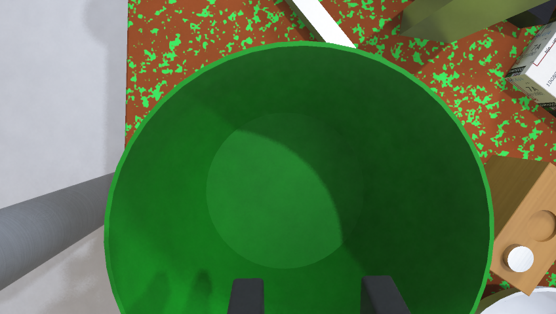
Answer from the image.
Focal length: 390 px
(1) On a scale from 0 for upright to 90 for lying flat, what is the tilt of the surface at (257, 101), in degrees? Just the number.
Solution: 19
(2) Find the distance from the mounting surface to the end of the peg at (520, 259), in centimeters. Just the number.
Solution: 0.7
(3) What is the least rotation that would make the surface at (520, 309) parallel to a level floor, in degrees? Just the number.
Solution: 13
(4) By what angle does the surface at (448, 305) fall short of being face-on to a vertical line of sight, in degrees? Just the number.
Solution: 89
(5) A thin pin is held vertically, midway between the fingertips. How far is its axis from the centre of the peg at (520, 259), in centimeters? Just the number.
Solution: 18.7
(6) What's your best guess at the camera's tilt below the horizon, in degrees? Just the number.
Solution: 85
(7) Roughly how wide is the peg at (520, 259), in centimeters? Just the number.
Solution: 2.0
